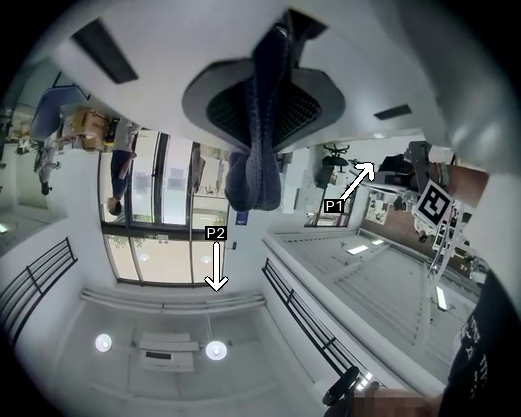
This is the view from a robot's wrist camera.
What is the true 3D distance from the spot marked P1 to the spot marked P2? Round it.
Roughly 20 feet.
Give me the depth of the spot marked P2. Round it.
Roughly 11 feet.
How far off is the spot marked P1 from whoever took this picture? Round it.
Roughly 9 feet.
